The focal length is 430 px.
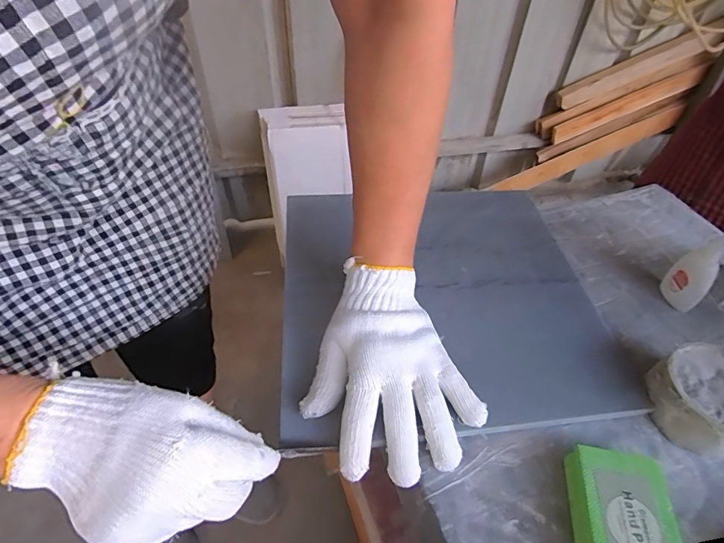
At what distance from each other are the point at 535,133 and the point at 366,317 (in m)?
1.29

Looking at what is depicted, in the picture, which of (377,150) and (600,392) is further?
(600,392)

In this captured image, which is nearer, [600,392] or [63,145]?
[63,145]

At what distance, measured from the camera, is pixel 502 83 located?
1314mm

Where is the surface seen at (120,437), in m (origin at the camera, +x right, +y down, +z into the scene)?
(-0.130, 0.090, 0.248)

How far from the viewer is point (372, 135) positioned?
1.000ft

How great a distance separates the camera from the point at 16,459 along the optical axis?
0.25 m

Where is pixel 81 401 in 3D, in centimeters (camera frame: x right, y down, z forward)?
(-15.6, 7.3, 25.9)

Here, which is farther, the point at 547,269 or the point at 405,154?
the point at 547,269

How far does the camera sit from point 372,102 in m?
0.29

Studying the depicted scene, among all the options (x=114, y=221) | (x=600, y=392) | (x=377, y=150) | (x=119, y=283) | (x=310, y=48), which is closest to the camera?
(x=377, y=150)

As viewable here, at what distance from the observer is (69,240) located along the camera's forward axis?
1.360 ft

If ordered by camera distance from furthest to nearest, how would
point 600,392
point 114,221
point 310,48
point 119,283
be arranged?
point 310,48, point 119,283, point 114,221, point 600,392

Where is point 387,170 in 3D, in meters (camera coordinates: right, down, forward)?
(0.020, -0.074, 0.314)

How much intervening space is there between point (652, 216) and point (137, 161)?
60.0 cm

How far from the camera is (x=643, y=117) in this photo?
4.561 ft

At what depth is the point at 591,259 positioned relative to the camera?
18.90 inches

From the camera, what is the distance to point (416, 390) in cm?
32.5

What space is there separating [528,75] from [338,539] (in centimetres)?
132.7

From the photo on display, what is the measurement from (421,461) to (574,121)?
139.9cm

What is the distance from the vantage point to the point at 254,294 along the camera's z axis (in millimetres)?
1218

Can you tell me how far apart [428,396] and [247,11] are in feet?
3.33

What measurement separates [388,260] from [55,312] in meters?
0.34
